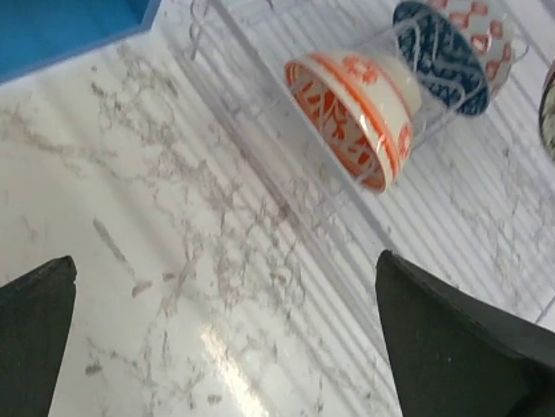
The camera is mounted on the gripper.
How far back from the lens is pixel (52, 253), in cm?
It's 33.8 cm away.
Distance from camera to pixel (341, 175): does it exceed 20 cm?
Yes
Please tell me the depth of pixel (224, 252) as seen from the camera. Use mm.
393 mm from the camera.
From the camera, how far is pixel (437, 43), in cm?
About 43.7 cm from the camera.
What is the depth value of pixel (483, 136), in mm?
I'd estimate 559 mm.
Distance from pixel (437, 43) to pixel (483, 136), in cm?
Looks like 16.0 cm.
